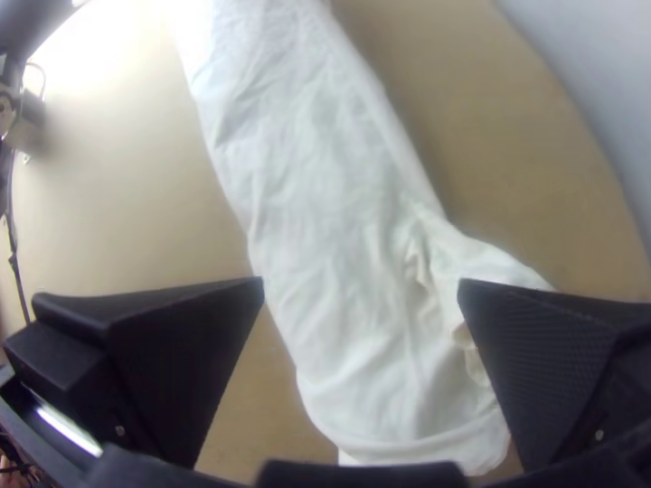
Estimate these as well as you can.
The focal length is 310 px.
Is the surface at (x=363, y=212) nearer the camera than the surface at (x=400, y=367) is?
No
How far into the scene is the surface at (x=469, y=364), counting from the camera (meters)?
Roughly 0.196 m
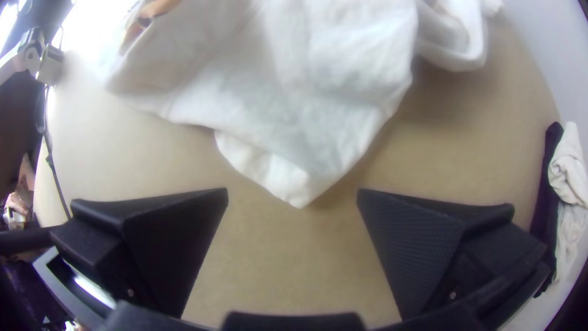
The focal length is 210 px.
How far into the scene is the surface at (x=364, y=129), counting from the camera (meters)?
Roughly 0.129 m
